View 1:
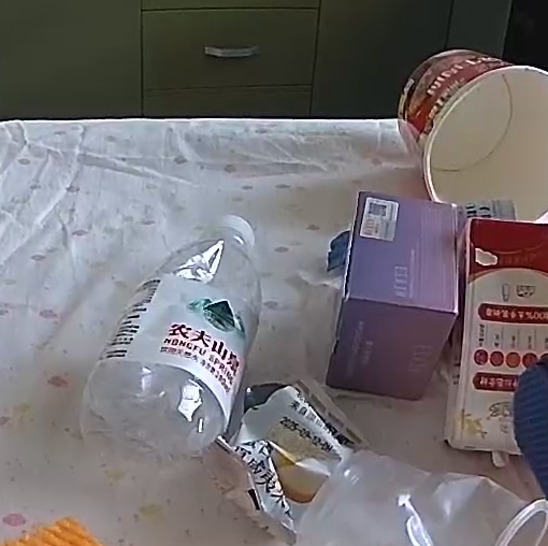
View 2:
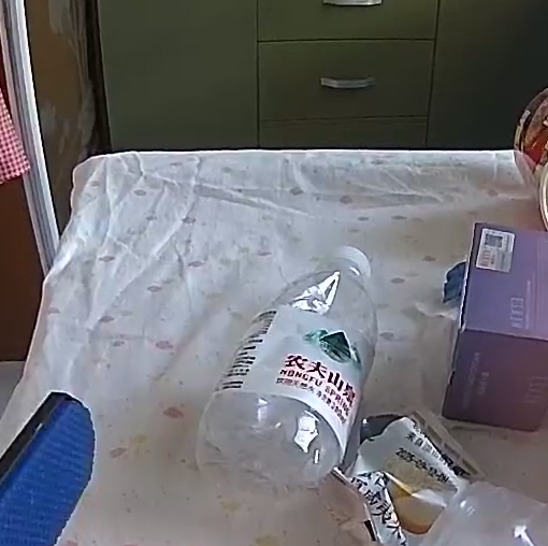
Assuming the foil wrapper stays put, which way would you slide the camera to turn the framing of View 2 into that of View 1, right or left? right
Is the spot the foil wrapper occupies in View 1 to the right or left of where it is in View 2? left
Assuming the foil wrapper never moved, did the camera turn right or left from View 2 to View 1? right
